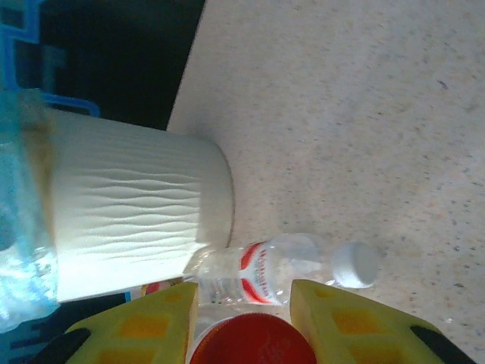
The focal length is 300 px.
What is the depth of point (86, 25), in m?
0.482
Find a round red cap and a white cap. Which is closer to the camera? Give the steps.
Round red cap: pixel (250, 337), depth ≈ 9.0 cm
White cap: pixel (356, 261), depth ≈ 20.2 cm
Compare the depths: 9.0 < 20.2
Closer: round red cap
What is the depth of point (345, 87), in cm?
26.4
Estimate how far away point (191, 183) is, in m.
0.382
